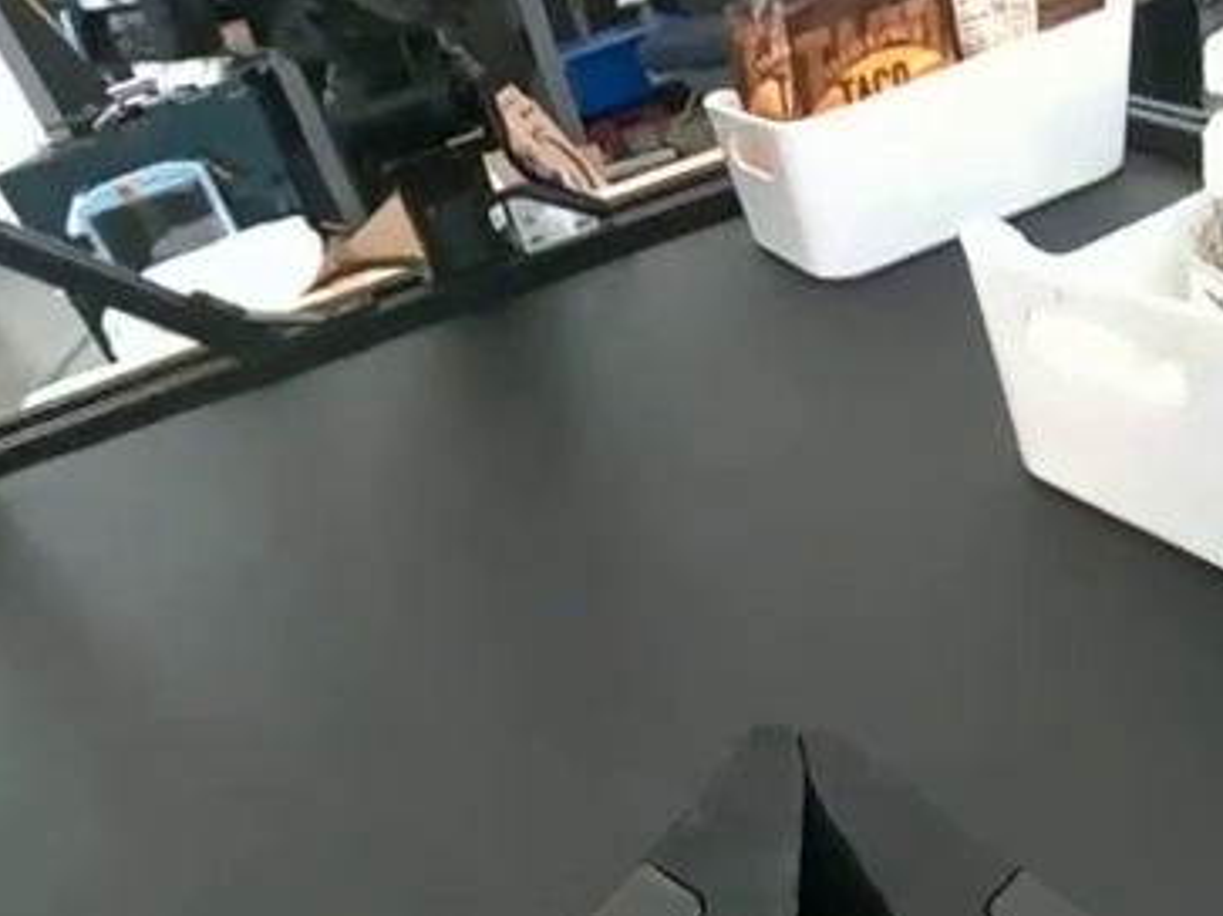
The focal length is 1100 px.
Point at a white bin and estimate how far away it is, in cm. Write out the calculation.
Position in the image: (864, 183)
Endpoints: (739, 196), (1127, 96)
Size in pixels = √((1127 − 739)² + (196 − 96)²) = 401 px
True size ≈ 20.4 cm
Depth = focal length × true size / size in pixels = 1100 × 20.4 / 401 = 56.0 cm
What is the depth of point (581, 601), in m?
0.38
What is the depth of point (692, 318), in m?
0.57
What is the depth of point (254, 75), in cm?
237.9
